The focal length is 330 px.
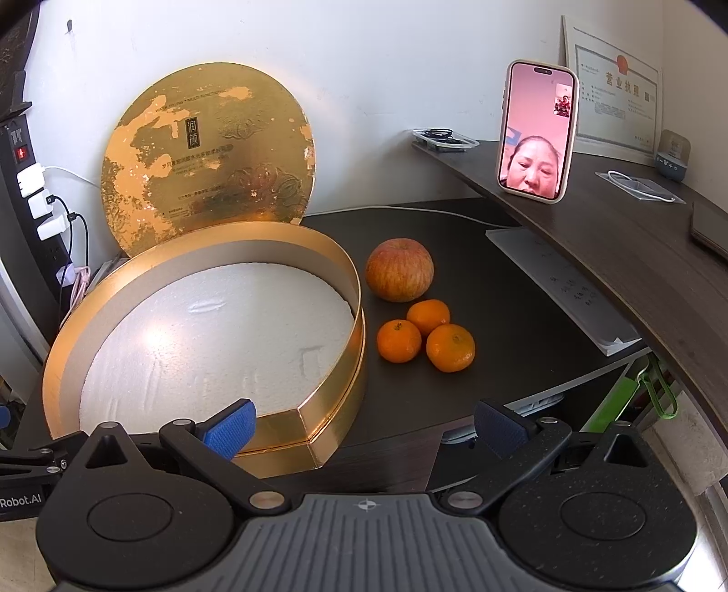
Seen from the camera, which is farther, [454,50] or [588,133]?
[588,133]

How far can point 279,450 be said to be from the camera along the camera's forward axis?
0.740ft

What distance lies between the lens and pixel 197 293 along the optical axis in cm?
41.8

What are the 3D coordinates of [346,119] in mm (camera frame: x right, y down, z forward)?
(-39, -348, 514)

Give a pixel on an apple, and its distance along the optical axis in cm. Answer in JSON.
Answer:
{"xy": [399, 269], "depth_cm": 37.1}

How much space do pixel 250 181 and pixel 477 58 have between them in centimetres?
47.1

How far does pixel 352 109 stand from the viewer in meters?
0.503

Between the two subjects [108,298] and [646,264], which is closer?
[646,264]

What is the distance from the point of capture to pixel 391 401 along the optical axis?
1.006 ft

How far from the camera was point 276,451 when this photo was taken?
0.227 m

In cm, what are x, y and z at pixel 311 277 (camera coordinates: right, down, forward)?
(-7.3, -5.5, 42.7)

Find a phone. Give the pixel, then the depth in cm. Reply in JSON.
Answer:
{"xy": [537, 132], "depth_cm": 29.3}

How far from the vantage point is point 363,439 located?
0.279 metres

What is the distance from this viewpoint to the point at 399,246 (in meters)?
0.385

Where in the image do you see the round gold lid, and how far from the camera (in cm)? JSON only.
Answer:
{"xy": [209, 159], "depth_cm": 42.3}

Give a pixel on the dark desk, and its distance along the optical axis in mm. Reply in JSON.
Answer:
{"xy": [455, 236], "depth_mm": 535}

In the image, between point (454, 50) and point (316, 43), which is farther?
point (454, 50)

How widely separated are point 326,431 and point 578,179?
0.493 metres

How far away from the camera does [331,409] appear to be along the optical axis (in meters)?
0.241

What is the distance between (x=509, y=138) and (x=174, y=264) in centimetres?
46.8

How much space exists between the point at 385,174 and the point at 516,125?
1.080 ft

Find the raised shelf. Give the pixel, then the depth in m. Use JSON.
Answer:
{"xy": [614, 236], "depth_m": 0.276}
